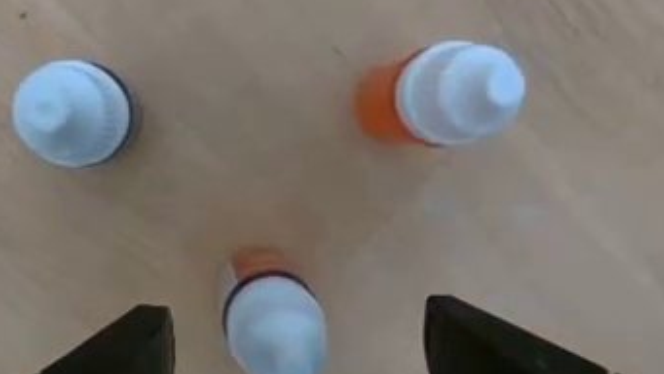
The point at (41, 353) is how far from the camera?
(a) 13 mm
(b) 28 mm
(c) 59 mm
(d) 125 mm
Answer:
(d) 125 mm
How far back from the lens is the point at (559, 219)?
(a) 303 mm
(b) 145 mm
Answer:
(b) 145 mm
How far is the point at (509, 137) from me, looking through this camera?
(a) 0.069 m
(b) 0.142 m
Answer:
(b) 0.142 m
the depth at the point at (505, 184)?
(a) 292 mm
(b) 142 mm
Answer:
(b) 142 mm
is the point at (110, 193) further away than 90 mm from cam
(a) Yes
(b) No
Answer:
(a) Yes
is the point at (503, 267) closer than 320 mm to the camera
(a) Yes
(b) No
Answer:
(a) Yes
